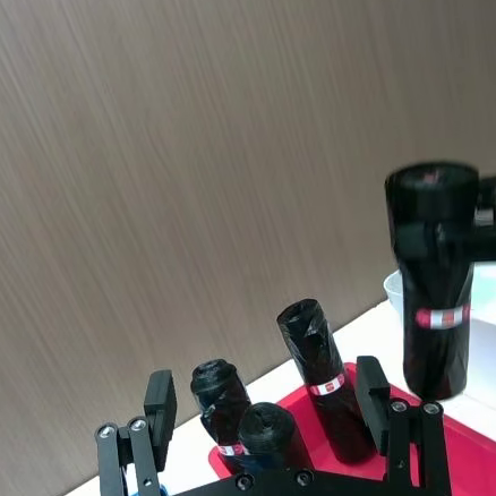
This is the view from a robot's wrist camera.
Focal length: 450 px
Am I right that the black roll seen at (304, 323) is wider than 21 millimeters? Yep.
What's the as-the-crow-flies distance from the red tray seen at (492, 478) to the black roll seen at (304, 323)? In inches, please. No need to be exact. About 7 inches.
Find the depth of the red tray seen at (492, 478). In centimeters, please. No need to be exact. Depth: 33 centimeters.
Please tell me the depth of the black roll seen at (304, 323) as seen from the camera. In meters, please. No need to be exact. It's 0.40 meters away.
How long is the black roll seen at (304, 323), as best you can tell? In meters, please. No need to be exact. Probably 0.16 meters.
